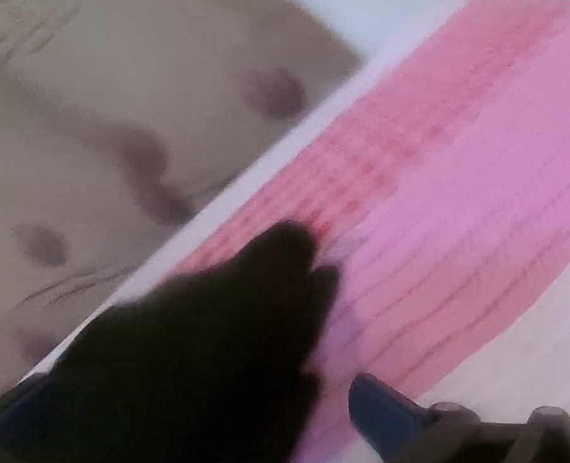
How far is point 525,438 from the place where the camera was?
7.8 cm

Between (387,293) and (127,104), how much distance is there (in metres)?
0.34

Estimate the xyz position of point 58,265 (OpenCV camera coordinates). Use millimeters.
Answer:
(-273, 38, 533)

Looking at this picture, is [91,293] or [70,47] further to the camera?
[91,293]

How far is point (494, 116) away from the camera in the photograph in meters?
0.30

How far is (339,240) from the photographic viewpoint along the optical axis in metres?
0.32

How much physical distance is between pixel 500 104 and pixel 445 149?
0.05 m

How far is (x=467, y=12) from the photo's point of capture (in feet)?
1.46

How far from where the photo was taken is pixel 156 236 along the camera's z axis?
21.60 inches

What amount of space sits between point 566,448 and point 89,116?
0.49m

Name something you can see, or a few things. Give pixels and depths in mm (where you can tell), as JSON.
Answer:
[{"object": "pink cloth", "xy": [493, 128], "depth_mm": 296}, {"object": "black garment", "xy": [208, 362]}]

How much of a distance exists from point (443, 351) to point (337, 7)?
0.41 meters

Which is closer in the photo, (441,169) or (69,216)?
(441,169)

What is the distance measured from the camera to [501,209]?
0.25 meters

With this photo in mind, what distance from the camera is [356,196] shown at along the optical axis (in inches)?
13.77

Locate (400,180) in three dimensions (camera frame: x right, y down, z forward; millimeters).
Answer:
(82, -37, 330)

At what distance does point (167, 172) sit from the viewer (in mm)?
503

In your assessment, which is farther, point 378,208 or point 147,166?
point 147,166
